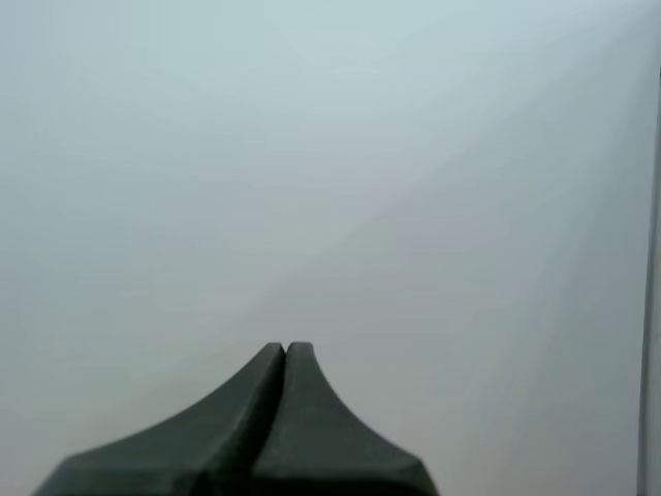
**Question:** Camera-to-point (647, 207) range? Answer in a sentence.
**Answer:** The range from the camera to point (647, 207) is 46.8 cm.

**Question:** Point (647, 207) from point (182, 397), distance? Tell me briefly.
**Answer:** Straight-line distance, point (647, 207) to point (182, 397): 58.7 cm.

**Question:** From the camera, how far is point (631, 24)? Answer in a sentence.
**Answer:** The camera is separated from point (631, 24) by 45.6 cm.

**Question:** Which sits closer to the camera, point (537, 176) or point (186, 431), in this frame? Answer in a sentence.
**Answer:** Of point (537, 176) and point (186, 431), the camera is closer to point (186, 431).

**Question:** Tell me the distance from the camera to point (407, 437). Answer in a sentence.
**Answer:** The camera sees point (407, 437) at a depth of 47.5 cm.

